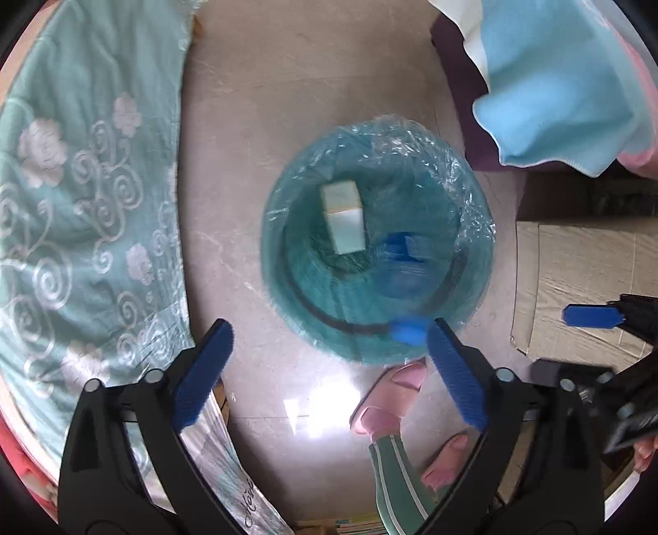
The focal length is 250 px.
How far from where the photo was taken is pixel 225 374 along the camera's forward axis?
49.0cm

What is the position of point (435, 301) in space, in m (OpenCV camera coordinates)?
(0.127, 0.052, 0.285)

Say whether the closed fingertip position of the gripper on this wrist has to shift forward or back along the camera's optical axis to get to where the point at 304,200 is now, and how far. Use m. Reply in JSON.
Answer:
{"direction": "forward", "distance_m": 0.135}

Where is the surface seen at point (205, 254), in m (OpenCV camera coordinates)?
(-0.245, -0.005, 0.452)

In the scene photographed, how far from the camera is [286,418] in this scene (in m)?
0.516

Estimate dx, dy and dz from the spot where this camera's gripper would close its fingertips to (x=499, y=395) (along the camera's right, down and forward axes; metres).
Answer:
(0.051, 0.007, -0.076)

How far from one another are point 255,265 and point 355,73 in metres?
0.438

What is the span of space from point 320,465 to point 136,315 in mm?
652

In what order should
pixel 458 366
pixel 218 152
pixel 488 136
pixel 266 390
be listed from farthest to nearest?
pixel 266 390 > pixel 218 152 > pixel 488 136 > pixel 458 366

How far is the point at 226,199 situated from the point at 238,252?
0.103 meters

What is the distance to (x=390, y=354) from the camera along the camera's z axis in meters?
0.239

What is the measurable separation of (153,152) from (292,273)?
0.887 ft

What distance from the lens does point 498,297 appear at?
510mm

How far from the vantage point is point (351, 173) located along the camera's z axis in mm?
278

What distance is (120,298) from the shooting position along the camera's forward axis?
0.689 ft

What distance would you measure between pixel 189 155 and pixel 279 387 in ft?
1.732

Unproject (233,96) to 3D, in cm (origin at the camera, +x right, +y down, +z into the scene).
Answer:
(-19.7, -32.5, 40.8)

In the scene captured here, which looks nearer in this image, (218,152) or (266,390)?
(218,152)

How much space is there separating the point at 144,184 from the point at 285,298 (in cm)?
24.7

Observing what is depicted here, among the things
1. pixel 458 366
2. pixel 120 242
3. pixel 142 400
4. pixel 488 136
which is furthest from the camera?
pixel 488 136

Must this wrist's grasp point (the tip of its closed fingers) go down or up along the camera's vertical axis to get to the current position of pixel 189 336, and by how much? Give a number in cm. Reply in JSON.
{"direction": "down", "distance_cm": 9.8}

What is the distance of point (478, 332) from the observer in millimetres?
520

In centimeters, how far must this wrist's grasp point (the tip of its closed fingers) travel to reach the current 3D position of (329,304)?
18.8

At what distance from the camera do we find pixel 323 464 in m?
0.548

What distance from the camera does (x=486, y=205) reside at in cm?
22.1

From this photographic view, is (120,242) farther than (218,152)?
No

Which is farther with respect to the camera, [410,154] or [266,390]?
[266,390]
